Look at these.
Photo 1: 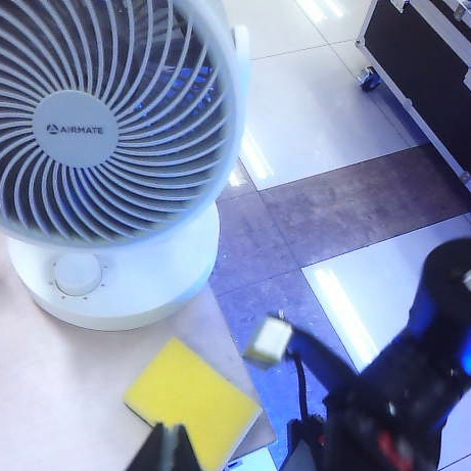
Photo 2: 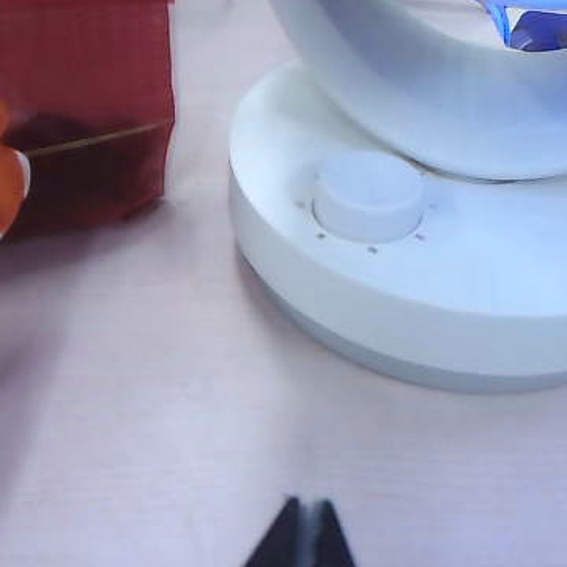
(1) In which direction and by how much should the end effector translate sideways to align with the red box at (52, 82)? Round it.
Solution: 12 cm to the left
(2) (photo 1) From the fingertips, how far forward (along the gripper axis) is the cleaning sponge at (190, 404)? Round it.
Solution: Around 21 cm
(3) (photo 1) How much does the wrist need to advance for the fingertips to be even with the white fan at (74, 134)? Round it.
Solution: Around 19 cm
